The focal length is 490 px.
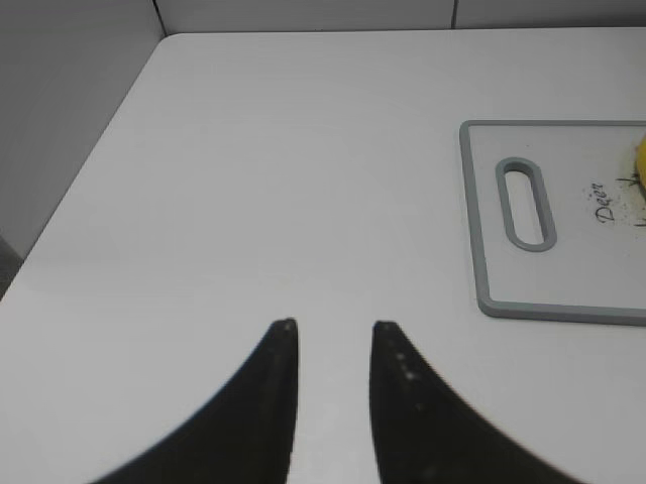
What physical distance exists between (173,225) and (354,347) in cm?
21.1

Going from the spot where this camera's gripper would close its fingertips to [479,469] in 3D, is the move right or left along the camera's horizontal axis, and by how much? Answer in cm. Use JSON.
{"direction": "right", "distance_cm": 1.7}

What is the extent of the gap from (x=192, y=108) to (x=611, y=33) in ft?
1.711

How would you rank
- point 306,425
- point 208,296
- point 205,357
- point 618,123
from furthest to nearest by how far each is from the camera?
1. point 618,123
2. point 208,296
3. point 205,357
4. point 306,425

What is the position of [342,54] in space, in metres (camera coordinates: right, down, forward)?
(0.021, -0.220, 0.635)

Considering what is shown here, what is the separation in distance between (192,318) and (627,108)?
48.3 centimetres

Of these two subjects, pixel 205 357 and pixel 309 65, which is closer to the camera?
pixel 205 357

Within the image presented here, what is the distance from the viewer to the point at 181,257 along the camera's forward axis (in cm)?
43.9

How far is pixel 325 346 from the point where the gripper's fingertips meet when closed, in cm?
25.9

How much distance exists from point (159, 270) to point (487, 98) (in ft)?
1.282

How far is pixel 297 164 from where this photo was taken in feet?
1.662

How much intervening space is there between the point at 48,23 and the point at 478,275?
1.501 feet

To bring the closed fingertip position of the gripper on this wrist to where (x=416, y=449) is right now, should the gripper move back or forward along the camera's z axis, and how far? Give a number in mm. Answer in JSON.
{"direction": "back", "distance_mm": 50}

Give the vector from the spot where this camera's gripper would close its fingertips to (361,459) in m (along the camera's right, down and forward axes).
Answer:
(0.021, 0.117, 0.200)

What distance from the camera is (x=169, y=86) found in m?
0.619

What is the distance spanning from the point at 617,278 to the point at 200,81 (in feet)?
1.640

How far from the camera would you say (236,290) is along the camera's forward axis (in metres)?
0.412

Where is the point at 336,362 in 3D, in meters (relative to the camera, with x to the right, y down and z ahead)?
(0.008, 0.100, 0.364)

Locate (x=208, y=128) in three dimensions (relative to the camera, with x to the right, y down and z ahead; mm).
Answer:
(-132, -111, 558)

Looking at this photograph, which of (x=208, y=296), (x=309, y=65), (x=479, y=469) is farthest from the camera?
(x=309, y=65)

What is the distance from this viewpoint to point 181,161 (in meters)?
0.524

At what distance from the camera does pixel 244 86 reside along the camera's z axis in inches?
23.87

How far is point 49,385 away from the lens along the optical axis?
369mm

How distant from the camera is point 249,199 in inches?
18.92

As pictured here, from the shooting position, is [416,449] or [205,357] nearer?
[416,449]

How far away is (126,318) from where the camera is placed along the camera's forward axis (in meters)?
0.403

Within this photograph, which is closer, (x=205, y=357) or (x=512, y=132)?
(x=205, y=357)
